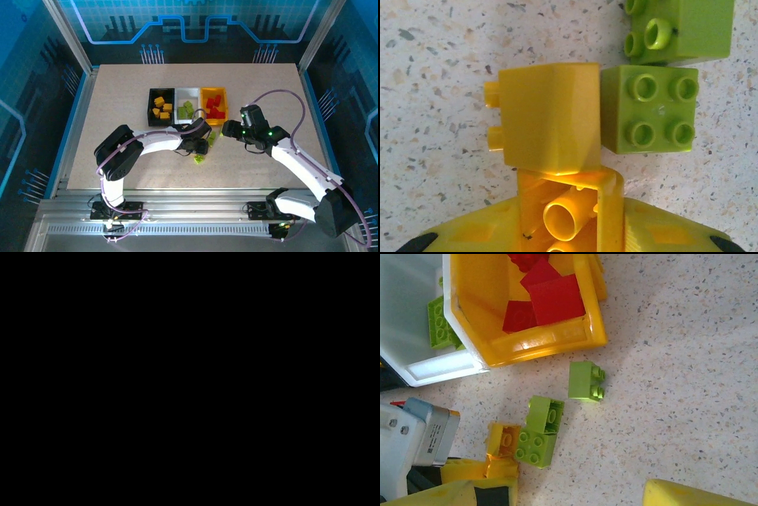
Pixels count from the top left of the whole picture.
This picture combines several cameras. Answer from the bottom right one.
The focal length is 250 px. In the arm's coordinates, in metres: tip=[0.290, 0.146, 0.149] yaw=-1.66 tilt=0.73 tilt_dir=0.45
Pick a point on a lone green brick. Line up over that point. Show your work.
Lone green brick: at (585, 379)
Spot straight below the gripper: (624, 460)
Offset right in the picture ≈ -0.022 m
Offset up in the picture ≈ 0.067 m
Picture right, in the arm's axes = (cos(yaw), sin(yaw)) = (cos(-1.66), sin(-1.66)) = (-0.089, -0.996)
Picture up, in the arm's axes = (-sin(yaw), cos(yaw)) = (0.996, -0.089)
Move = offset right × picture right + offset up × picture up = -0.022 × (-0.089, -0.996) + 0.067 × (0.996, -0.089) = (0.069, 0.016) m
Target = tip + move = (0.290, 0.146) + (0.069, 0.016) = (0.359, 0.162) m
Length of the move = √(0.069² + 0.016²) = 0.071 m
Lined up to begin with (within 0.02 m)? 0.071 ≥ 0.02, so no
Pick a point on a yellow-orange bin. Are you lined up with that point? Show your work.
Yellow-orange bin: at (595, 315)
Spot straight below the gripper: (624, 460)
Offset right in the picture ≈ -0.007 m
Offset up in the picture ≈ 0.112 m
Picture right, in the arm's axes = (cos(yaw), sin(yaw)) = (cos(-1.66), sin(-1.66)) = (-0.089, -0.996)
Picture up, in the arm's axes = (-sin(yaw), cos(yaw)) = (0.996, -0.089)
Move = offset right × picture right + offset up × picture up = -0.007 × (-0.089, -0.996) + 0.112 × (0.996, -0.089) = (0.112, -0.003) m
Target = tip + move = (0.290, 0.146) + (0.112, -0.003) = (0.402, 0.143) m
Length of the move = √(0.112² + (-0.003)²) = 0.112 m
Lined up (within 0.02 m)? 0.112 ≥ 0.02, so no
